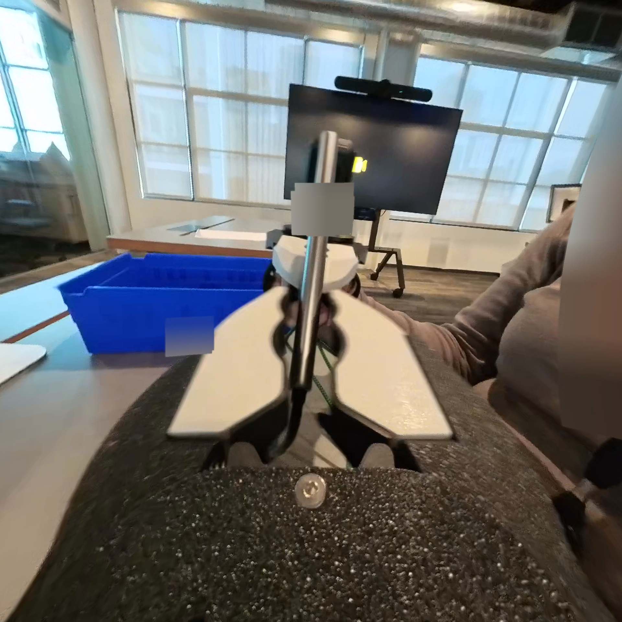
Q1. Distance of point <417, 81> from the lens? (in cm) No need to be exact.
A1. Around 346 centimetres.

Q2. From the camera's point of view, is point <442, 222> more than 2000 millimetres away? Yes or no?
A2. Yes

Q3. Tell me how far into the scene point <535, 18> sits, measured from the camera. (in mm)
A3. Somewhere near 2682 millimetres.

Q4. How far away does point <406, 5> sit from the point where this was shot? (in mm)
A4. Depth: 2612 millimetres.

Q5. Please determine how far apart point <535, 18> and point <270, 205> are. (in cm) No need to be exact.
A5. It's about 348 centimetres.

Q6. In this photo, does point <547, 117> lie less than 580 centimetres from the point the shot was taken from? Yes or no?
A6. Yes

